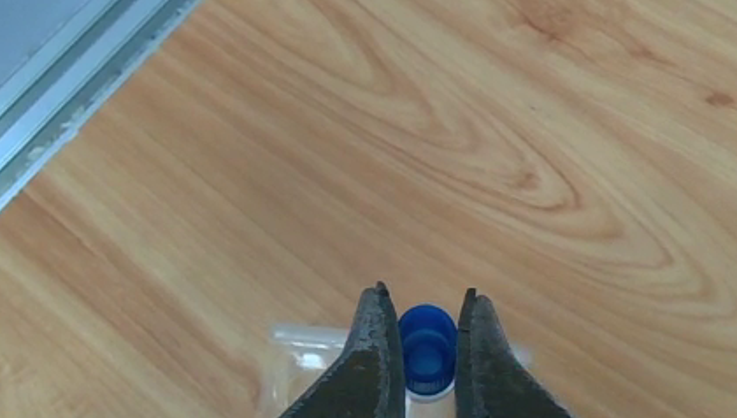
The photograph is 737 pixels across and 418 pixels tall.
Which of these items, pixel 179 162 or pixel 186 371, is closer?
pixel 186 371

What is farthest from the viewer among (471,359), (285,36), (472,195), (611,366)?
(285,36)

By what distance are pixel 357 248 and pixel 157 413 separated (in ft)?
0.27

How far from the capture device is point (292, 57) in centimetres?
28.2

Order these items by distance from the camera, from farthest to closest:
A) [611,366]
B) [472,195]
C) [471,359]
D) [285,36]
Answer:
[285,36], [472,195], [611,366], [471,359]

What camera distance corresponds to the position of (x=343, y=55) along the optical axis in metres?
0.28

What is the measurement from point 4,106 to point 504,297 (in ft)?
0.76

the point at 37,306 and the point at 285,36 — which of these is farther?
the point at 285,36

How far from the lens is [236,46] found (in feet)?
0.93

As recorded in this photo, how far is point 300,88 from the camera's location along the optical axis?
27.7cm

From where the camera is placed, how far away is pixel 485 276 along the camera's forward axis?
0.823 feet

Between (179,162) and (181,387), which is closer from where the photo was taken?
(181,387)

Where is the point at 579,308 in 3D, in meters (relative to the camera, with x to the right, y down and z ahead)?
(0.070, 0.033, 0.245)

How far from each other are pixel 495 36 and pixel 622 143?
0.06 metres

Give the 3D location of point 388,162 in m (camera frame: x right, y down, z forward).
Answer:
(0.008, -0.016, 0.266)

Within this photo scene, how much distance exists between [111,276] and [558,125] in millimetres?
162

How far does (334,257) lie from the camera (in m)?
0.26

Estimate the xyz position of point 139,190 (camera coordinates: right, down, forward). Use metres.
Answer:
(-0.078, -0.006, 0.270)

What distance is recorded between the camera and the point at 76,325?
25.7 cm

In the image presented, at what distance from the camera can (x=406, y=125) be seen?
0.27 m

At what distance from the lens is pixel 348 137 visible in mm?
270

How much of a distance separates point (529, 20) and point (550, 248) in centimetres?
8.8

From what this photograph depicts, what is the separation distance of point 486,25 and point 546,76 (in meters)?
0.03
